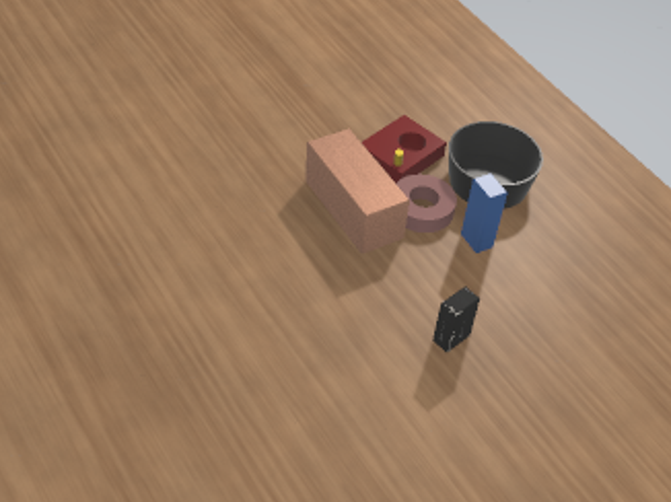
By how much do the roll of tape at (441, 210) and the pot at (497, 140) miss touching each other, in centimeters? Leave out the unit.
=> 1.0
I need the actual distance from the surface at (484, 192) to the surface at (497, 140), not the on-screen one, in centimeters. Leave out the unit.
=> 16.3
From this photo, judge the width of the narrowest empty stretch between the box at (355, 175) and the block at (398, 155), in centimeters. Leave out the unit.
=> 2.1
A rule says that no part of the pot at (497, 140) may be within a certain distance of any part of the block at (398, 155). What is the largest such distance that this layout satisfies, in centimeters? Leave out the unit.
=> 1.3
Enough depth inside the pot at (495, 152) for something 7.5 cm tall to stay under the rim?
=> Nope.
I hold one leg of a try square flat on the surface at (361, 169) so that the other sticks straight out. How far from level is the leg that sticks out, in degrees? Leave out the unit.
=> 90
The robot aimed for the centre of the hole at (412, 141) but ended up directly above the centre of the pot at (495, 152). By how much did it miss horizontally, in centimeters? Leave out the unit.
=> 9.3
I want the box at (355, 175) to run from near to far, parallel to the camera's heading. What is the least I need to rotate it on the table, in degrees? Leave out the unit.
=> 33
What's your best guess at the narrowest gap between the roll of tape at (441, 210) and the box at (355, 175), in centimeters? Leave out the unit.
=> 0.6
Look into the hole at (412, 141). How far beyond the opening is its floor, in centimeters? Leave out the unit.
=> 1.4
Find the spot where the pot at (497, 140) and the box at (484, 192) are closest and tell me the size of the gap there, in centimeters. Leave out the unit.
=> 2.6
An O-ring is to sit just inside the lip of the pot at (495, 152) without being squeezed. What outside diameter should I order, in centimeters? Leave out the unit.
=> 9.8
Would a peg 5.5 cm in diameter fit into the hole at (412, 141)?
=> Nope.
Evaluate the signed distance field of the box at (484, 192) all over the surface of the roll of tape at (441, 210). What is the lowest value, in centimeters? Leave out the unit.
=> 1.8
